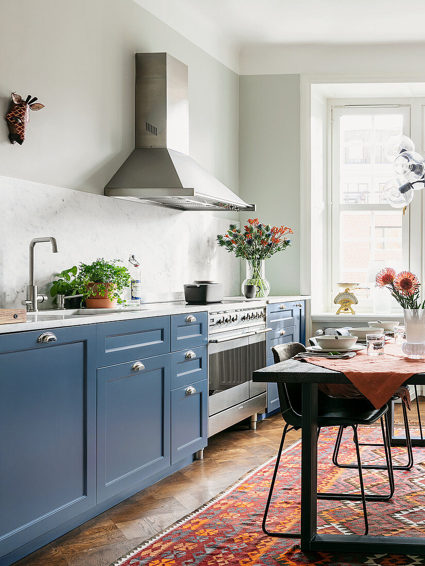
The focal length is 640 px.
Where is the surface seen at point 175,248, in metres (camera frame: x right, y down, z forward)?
(-0.28, -0.26, 4.82)

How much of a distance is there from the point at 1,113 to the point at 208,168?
261 cm

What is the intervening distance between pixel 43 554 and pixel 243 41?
4.82 meters

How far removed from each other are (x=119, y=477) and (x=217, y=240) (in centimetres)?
286

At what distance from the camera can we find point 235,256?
592 cm

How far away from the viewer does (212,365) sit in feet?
13.4

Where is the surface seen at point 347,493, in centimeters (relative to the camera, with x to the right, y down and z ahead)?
(69, 108, 328)

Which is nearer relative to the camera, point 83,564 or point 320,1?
point 83,564

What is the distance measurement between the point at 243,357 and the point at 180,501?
146 centimetres

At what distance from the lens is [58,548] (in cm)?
265

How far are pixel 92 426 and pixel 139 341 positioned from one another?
21.2 inches

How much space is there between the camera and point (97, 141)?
386cm

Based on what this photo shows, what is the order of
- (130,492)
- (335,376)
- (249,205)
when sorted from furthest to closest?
(249,205) > (130,492) > (335,376)

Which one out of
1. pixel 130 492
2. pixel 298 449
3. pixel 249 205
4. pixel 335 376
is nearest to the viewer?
pixel 335 376

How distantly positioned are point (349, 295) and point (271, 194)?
4.02 ft

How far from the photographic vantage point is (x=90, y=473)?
2807mm

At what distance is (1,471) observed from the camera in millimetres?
2271

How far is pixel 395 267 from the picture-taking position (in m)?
6.39

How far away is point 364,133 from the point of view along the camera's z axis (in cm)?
653

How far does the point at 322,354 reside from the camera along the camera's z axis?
9.52ft

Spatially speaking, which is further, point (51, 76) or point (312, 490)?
point (51, 76)

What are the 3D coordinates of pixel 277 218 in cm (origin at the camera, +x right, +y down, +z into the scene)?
(61, -61, 608)

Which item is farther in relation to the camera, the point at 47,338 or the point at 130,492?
the point at 130,492
